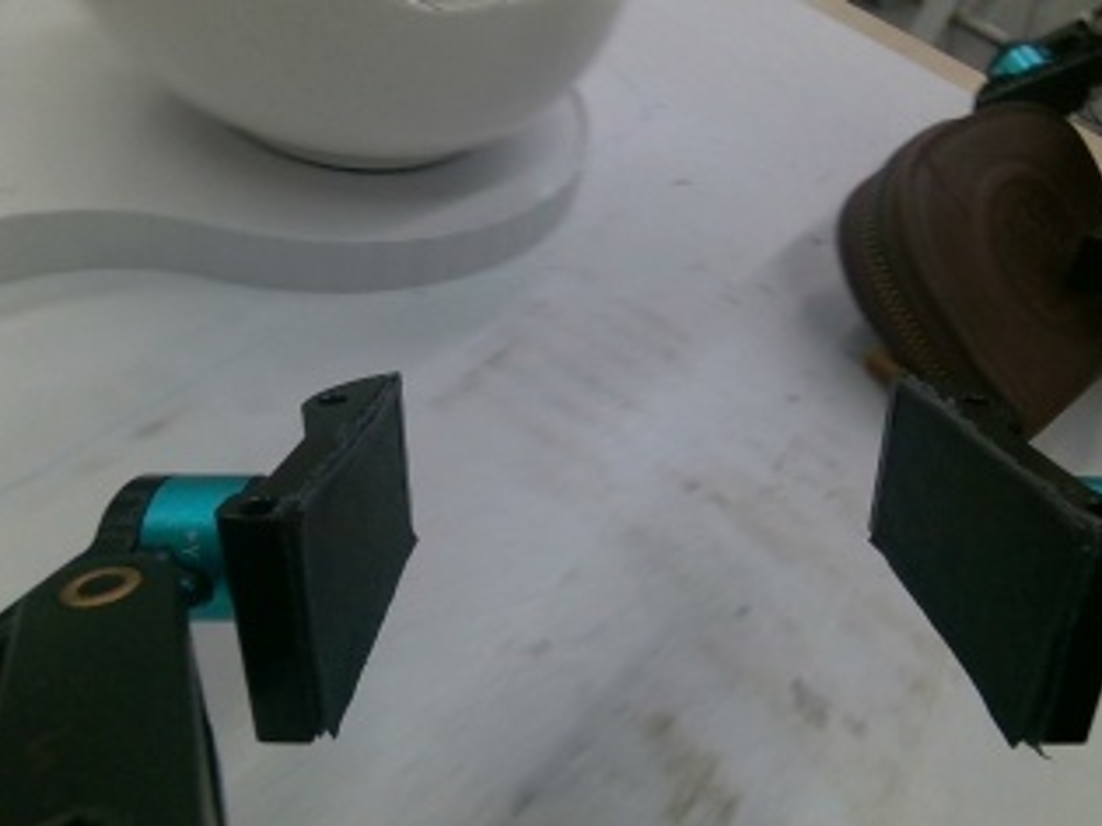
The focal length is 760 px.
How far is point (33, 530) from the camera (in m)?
0.127
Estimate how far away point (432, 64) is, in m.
0.152
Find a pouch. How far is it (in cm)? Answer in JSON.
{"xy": [970, 246], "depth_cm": 19.8}
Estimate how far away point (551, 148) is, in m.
0.228
